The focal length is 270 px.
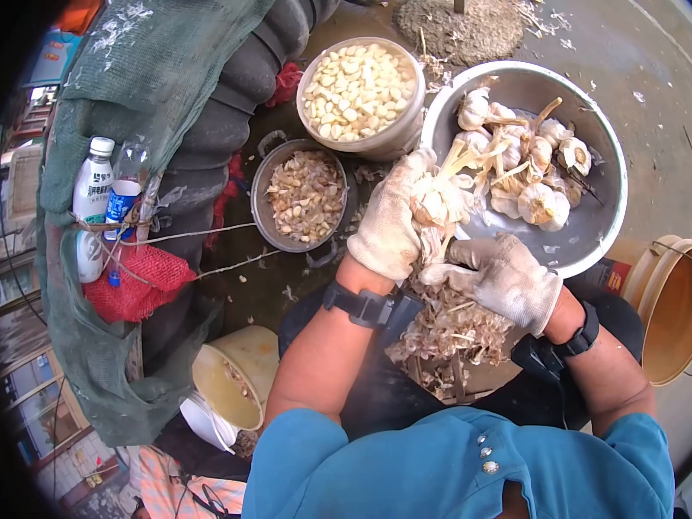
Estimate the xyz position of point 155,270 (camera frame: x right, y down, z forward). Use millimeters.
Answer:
(-290, 14, 324)

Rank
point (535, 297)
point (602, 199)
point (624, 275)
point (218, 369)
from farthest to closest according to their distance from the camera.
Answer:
point (218, 369) > point (624, 275) > point (602, 199) > point (535, 297)

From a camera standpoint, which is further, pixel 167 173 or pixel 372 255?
pixel 167 173

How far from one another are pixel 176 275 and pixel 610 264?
84.5cm

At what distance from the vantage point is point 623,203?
205 mm

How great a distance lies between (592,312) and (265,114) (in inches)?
39.36

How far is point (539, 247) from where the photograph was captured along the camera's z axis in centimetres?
32.6

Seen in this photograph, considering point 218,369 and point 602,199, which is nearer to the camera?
point 602,199

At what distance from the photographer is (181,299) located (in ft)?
2.36

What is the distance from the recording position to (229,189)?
84.3 cm

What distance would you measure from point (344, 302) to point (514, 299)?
0.532 feet

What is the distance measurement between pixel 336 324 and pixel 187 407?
1021 mm

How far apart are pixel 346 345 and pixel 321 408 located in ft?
0.28

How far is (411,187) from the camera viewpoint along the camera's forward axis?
0.769 ft

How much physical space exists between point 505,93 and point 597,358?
15.02 inches

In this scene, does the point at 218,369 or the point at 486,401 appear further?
the point at 218,369

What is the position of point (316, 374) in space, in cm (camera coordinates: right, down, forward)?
(-3.3, 12.0, 26.0)

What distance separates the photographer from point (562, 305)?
0.19 m

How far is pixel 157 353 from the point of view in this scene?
1.852ft

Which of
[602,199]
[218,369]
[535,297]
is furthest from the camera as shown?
[218,369]

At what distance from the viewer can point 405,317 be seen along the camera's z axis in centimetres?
28.8

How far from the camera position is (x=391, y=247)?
0.781ft

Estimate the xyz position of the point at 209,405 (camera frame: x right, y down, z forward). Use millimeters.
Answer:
(-514, 514, 763)
